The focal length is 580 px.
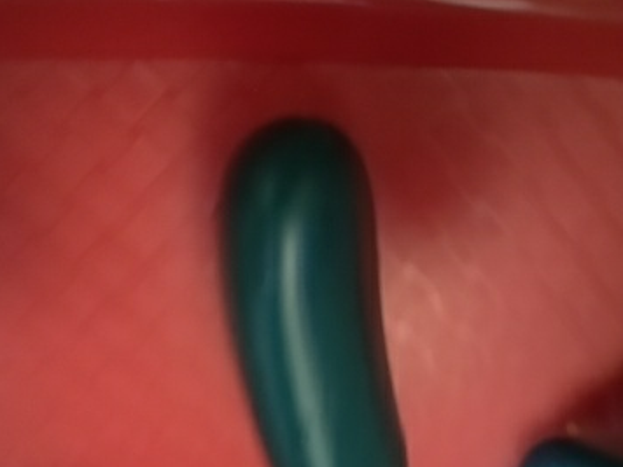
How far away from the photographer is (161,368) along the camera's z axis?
9.6 cm

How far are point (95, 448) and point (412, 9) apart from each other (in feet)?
0.292

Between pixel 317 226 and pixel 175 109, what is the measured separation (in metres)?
0.026

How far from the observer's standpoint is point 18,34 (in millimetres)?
71

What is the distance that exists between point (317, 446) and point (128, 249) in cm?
4.3

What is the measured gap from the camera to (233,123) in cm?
8.4

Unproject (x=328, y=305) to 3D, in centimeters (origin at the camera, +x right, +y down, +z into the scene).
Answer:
(0.2, 1.0, 8.4)

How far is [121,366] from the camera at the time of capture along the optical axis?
0.096 metres

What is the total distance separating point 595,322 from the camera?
0.100 meters

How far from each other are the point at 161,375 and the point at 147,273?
0.75 inches

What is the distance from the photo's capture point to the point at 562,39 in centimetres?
7.8

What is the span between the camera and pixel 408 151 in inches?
3.45

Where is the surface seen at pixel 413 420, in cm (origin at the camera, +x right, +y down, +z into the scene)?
(1.9, 3.5, 10.5)

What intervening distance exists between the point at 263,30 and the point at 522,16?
3.2cm

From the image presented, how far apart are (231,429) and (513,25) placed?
79mm

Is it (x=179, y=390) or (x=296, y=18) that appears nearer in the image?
(x=296, y=18)

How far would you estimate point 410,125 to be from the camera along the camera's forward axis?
86 mm

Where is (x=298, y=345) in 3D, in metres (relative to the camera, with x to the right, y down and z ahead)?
(-0.002, 0.017, 0.085)

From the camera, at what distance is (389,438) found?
0.317 feet
